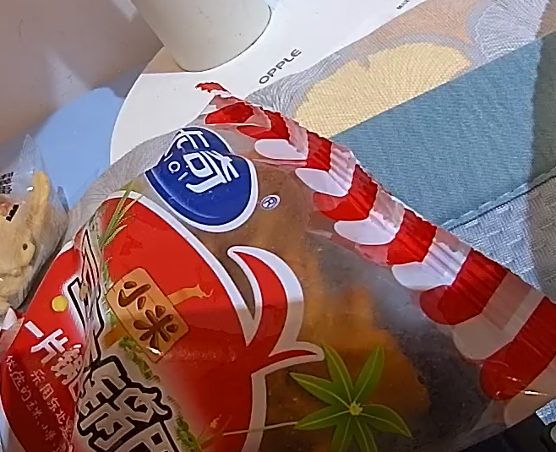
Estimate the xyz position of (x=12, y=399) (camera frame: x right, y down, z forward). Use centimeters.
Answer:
(-5.7, 4.0, 10.2)

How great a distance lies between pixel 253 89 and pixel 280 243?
12.3 centimetres

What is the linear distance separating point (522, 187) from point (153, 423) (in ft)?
0.326

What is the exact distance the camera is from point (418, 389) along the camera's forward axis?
70 mm

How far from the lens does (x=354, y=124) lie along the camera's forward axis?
148 millimetres

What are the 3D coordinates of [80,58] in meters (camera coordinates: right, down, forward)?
(-0.117, -0.101, 0.288)

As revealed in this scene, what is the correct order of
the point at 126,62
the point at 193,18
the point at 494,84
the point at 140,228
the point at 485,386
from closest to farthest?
the point at 485,386 → the point at 140,228 → the point at 494,84 → the point at 193,18 → the point at 126,62

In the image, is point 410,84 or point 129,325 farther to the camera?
point 410,84

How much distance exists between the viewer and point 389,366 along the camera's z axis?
0.235 feet

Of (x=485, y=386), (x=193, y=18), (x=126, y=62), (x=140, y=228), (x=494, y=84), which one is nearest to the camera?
(x=485, y=386)

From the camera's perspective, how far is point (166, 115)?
21.2 centimetres

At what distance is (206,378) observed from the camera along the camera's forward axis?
7.7 centimetres

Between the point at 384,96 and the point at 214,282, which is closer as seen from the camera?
the point at 214,282

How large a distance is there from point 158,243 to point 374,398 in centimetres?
4.5

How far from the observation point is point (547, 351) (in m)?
0.070

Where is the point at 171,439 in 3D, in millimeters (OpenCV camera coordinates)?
(-15, 33, 75)

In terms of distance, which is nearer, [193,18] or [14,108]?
[193,18]

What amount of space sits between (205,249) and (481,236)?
2.80 inches

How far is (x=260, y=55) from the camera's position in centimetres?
20.7

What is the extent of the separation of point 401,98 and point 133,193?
8.4 centimetres

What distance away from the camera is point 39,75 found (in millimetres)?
293

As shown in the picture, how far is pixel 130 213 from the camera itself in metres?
0.096
